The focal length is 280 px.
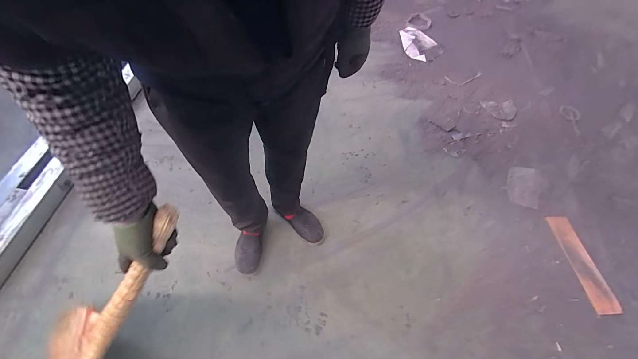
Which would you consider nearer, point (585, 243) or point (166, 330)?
point (166, 330)

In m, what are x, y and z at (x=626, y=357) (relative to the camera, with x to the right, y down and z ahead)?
(0.972, 0.561, 0.881)

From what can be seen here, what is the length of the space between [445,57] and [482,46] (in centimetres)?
28.8

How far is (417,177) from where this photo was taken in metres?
1.235

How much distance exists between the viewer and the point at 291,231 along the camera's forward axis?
3.630 ft

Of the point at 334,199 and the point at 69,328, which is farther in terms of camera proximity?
the point at 334,199

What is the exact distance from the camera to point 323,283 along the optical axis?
1.016 meters

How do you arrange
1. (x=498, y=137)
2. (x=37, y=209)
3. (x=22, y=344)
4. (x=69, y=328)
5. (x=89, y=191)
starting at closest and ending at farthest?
(x=89, y=191) → (x=69, y=328) → (x=22, y=344) → (x=37, y=209) → (x=498, y=137)

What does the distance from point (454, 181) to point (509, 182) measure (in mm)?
222

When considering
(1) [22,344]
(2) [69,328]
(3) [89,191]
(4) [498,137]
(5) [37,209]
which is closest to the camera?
(3) [89,191]

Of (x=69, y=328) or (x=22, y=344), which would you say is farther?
(x=22, y=344)

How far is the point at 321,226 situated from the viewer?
1.106m

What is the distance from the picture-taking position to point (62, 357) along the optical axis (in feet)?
2.362

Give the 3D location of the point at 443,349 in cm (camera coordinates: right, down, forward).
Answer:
(40.4, 55.3, 90.8)

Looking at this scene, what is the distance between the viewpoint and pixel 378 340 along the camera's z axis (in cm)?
92.8

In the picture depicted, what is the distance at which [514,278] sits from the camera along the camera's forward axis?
3.336 ft

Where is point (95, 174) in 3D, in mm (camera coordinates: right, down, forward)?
(-312, -7, 391)

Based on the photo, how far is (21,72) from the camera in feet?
0.974

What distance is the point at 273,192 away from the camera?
1.018 metres

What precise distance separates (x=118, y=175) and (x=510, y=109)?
1622mm

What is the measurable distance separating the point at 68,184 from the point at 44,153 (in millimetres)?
159

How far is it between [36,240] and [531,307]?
1816 mm

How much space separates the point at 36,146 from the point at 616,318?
7.501 ft
